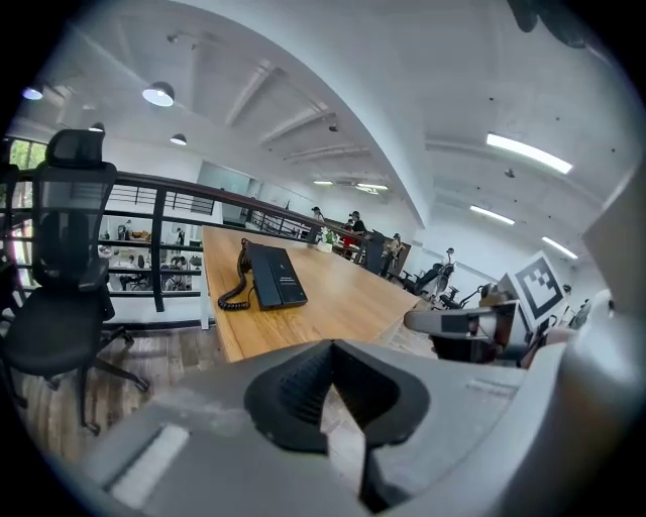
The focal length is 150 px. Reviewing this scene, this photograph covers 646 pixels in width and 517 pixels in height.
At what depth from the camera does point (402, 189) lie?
2708 millimetres

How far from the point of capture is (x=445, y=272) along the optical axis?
9.511 ft

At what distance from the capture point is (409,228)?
5.088 meters

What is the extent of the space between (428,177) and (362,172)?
2364mm

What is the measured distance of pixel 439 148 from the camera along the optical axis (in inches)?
95.29

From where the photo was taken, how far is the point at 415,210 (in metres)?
3.535

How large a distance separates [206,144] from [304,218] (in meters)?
5.931

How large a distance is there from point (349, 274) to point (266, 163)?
678.0 centimetres

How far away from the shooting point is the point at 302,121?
3262 mm

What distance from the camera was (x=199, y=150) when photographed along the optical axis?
12.138ft

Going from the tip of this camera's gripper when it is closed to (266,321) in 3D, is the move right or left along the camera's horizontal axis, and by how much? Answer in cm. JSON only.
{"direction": "left", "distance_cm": 12.9}

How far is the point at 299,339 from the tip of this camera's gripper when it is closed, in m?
0.207

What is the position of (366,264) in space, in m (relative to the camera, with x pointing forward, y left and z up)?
(2.063, -0.567, -0.022)

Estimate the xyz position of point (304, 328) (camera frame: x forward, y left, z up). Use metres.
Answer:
(0.319, 0.047, -0.146)

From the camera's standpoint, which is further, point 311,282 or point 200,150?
point 200,150

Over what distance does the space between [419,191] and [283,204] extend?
215.55 inches

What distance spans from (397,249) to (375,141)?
13.288 feet

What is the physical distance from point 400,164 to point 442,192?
10.450ft

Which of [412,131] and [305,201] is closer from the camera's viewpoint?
[412,131]

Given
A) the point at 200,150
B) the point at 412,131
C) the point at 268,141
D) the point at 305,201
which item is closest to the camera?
the point at 412,131

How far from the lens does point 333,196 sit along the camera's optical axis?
6445 millimetres

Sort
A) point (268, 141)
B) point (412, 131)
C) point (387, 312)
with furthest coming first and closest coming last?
point (268, 141), point (412, 131), point (387, 312)

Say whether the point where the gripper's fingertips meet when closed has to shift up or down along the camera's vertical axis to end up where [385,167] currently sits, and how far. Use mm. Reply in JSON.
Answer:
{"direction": "up", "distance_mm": 1598}

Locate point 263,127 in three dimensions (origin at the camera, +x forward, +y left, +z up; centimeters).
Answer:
(407.5, 214.2, 468.8)

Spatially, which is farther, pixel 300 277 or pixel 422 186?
pixel 422 186

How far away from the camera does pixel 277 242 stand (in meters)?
1.032

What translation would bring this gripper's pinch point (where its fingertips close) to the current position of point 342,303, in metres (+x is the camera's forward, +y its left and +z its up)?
(0.394, -0.049, -0.085)
